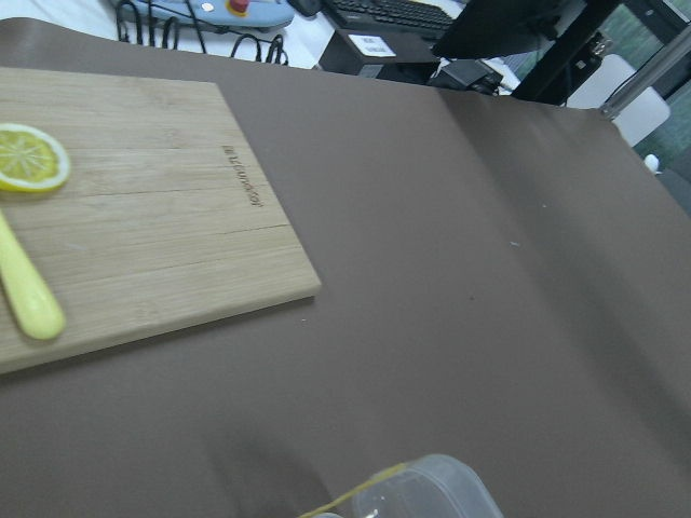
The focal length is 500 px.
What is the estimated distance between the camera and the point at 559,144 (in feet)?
2.988

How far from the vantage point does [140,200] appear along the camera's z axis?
1.240 ft

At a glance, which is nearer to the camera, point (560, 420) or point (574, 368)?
point (560, 420)

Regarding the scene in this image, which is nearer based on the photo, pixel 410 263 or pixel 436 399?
pixel 436 399

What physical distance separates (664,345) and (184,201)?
25.87 inches

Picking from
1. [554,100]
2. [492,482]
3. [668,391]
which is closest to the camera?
[492,482]

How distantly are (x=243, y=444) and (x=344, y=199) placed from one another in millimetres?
276

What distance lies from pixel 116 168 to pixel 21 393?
0.577 feet

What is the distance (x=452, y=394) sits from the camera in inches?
17.73

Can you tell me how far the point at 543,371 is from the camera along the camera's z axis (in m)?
0.530

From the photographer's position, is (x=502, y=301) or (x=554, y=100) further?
(x=554, y=100)

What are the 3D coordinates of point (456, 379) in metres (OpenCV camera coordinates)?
(0.101, 0.108, 0.462)

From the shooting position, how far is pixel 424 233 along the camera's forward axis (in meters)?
0.560

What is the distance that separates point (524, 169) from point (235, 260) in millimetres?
547

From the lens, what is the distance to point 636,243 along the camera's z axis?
83.5 centimetres

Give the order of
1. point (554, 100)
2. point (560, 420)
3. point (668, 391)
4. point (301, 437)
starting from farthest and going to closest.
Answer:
1. point (554, 100)
2. point (668, 391)
3. point (560, 420)
4. point (301, 437)

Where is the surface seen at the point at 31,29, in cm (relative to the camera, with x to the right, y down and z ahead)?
(-27.7, -20.5, 44.0)

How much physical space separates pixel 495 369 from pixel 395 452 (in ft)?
0.520

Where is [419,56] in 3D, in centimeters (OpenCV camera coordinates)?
(13.4, -37.6, 91.9)

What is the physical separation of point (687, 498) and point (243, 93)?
2.110ft

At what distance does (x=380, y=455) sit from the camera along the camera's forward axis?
37.9 centimetres

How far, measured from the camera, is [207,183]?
0.419 m

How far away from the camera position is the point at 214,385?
345mm
